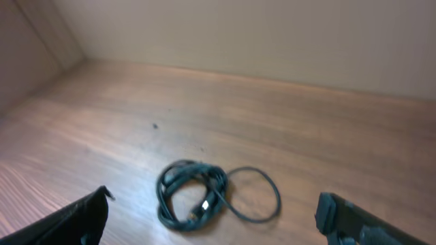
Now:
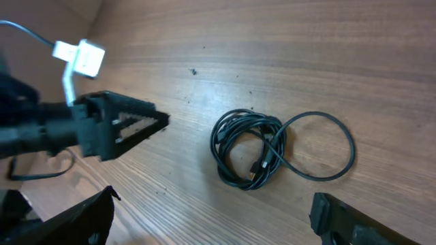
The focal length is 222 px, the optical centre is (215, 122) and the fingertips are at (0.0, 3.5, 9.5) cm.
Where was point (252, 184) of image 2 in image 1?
[191, 224]
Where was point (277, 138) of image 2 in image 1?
[220, 184]
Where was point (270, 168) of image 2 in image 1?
[210, 210]
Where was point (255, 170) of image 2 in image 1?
[196, 212]
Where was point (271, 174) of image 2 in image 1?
[210, 216]
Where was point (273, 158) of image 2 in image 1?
[215, 201]
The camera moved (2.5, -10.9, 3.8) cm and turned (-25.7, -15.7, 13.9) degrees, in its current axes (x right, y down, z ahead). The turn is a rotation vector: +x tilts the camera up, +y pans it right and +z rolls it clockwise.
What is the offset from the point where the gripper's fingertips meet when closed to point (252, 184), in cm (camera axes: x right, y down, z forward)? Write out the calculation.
In image 1: (191, 224)
Lens distortion: small
Without the rotation = (191, 224) rotated by (25.7, 15.7, -13.9) degrees = (264, 114)
Parallax in y = 114 − 184 = -70 px
Pixels from centre = 114 − 122 = -8 px
Depth = (focal length × move down − pixels from centre × move ahead) ÷ parallax = (222 × (-10.9) − (-8) × 3.8) ÷ (-70) = (-2419.8 − (-30.4)) ÷ (-70) = -2389.4 ÷ (-70) = 34.1 cm
Right of the camera = (x − centre x) × depth ÷ focal length = (252 − 215) × 34.1 ÷ 222 = 5.7 cm
Down from the camera = (y − centre y) × depth ÷ focal length = (184 − 122) × 34.1 ÷ 222 = 9.5 cm
From the fingertips = (right, down, depth) − fingertips = (5.7, 9.5, 34.1) − (0.0, 3.5, 9.5) = (5.7, 6.0, 24.6) cm
Between the fingers? no
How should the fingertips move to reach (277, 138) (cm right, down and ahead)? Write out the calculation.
In image 1: (220, 184)
Lens distortion: small
Without the rotation = (220, 184) rotated by (25.7, 15.7, -13.9) degrees = (286, 72)
Parallax in y = 72 − 138 = -66 px
Pixels from centre = 72 − 122 = -50 px
Depth = (focal length × move down − pixels from centre × move ahead) ÷ parallax = (222 × (-10.9) − (-50) × 3.8) ÷ (-66) = (-2419.8 − (-190)) ÷ (-66) = -2229.8 ÷ (-66) = 33.8 cm
Right of the camera = (x − centre x) × depth ÷ focal length = (277 − 215) × 33.8 ÷ 222 = 9.4 cm
Down from the camera = (y − centre y) × depth ÷ focal length = (138 − 122) × 33.8 ÷ 222 = 2.4 cm
From the fingertips = (right, down, depth) − fingertips = (9.4, 2.4, 33.8) − (0.0, 3.5, 9.5) = (9.4, -1.1, 24.3) cm
Between the fingers? no
